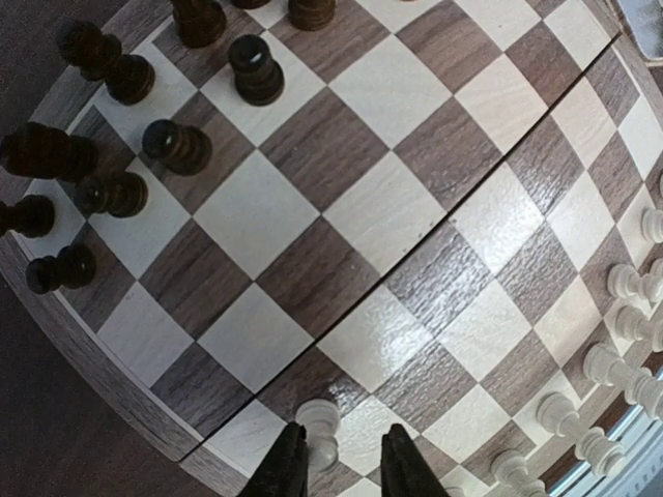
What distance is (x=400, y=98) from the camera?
0.105 meters

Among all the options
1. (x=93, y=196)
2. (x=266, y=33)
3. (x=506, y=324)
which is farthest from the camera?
(x=506, y=324)

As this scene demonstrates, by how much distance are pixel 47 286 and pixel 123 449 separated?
11.4 centimetres

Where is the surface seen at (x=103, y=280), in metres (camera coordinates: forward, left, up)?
(0.106, 0.086, -0.008)

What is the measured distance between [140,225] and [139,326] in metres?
0.036

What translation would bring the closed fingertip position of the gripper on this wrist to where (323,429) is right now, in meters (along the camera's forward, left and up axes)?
(0.012, 0.007, -0.003)

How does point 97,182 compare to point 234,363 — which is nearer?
point 97,182

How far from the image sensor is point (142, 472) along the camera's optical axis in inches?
5.72

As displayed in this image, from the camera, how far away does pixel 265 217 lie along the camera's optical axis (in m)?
0.108

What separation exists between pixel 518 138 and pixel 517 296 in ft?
0.192

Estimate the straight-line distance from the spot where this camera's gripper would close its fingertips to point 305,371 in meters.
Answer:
0.030

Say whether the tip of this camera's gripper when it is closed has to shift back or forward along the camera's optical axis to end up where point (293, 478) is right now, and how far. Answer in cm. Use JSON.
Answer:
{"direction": "back", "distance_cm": 2.2}

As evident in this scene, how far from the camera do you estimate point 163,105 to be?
0.327 ft

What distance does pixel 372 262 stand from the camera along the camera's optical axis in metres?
0.112

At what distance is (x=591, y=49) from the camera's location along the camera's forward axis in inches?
4.20

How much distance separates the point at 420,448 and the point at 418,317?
5.8 centimetres

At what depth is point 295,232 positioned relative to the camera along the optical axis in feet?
0.358

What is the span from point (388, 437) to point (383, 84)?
0.349 feet

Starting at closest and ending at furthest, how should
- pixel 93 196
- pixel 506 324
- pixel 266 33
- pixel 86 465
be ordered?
pixel 93 196, pixel 266 33, pixel 506 324, pixel 86 465

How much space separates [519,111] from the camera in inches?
4.28

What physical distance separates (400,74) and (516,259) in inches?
3.03

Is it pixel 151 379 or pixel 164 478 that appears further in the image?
pixel 164 478

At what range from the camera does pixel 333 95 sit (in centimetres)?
10.4

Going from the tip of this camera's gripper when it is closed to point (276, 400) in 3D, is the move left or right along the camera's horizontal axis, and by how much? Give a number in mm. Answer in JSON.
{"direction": "left", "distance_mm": 24}

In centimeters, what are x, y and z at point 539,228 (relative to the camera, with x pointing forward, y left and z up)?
(11.6, -7.4, 1.1)

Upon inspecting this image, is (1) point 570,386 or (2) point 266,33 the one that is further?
(1) point 570,386

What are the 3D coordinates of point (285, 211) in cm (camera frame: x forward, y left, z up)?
(10.8, 1.7, 1.5)
